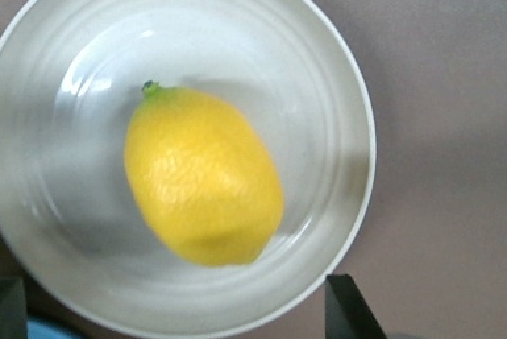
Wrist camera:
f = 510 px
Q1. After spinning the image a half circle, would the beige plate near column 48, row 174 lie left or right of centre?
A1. right

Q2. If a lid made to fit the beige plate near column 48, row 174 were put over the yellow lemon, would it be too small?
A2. no

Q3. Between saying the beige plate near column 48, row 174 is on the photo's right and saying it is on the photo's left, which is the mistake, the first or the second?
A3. the first

